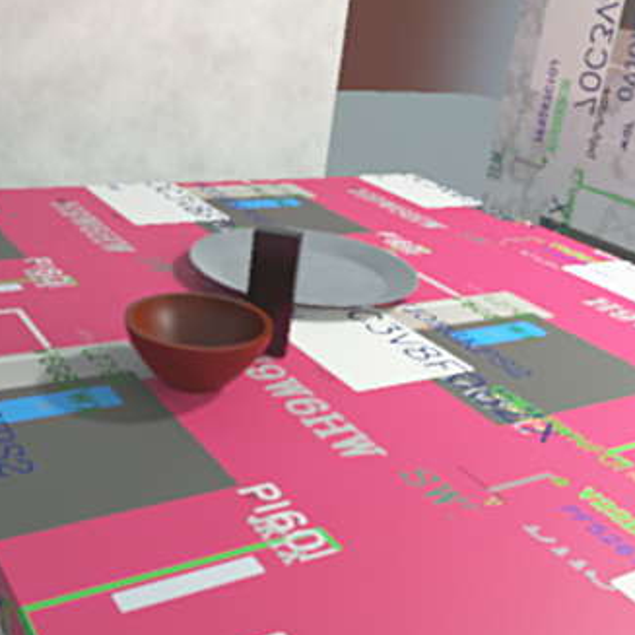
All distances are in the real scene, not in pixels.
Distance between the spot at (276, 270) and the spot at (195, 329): 65 mm
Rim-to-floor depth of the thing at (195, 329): 38 mm
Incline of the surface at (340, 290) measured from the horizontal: 0 degrees
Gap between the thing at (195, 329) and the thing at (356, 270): 87 mm
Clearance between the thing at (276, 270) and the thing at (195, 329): 12 mm
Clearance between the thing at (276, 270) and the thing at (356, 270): 58 mm
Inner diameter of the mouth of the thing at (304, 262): 188 mm
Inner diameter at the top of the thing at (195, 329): 82 mm
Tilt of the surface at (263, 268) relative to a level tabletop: 90 degrees
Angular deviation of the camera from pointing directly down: 68 degrees
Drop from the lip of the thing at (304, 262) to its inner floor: 12 mm
